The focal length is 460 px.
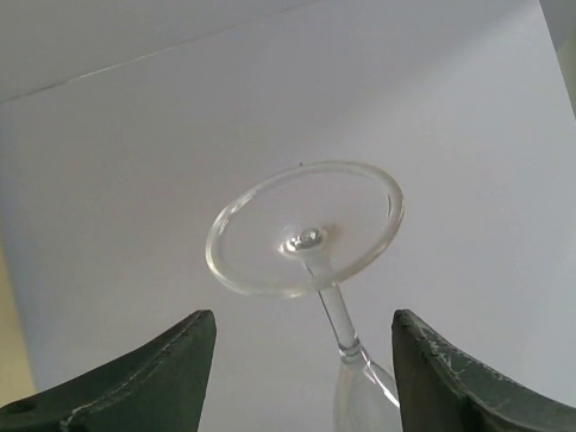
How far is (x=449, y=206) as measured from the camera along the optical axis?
0.702 metres

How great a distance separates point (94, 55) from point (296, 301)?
1.627 ft

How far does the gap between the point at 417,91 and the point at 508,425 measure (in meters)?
0.734

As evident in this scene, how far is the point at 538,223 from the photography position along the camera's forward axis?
0.683m

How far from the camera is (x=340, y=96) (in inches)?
29.37

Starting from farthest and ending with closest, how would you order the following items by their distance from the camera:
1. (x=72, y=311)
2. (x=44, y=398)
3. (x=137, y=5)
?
1. (x=72, y=311)
2. (x=137, y=5)
3. (x=44, y=398)

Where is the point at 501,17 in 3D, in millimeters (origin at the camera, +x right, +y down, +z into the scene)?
(340, -317, 721)

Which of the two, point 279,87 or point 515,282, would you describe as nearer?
point 515,282

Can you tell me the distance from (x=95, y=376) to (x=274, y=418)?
0.659m

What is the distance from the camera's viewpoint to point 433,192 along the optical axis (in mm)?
708

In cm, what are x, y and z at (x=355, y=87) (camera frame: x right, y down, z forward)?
(10.9, -20.5, 74.5)

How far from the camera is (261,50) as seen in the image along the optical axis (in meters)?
0.772

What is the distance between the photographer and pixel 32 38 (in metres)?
0.686

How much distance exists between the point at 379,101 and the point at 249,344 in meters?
0.431

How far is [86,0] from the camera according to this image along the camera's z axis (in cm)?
64.2

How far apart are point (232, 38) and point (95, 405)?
0.777 metres

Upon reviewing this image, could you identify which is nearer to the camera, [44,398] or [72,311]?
[44,398]

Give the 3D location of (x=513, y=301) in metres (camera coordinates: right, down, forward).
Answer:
(0.346, 0.131, 0.674)

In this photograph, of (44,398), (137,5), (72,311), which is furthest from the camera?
(72,311)

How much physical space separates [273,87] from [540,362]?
23.61 inches

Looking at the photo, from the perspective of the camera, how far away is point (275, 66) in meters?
0.766

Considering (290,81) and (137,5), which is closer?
(137,5)

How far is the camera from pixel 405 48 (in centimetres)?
74.1
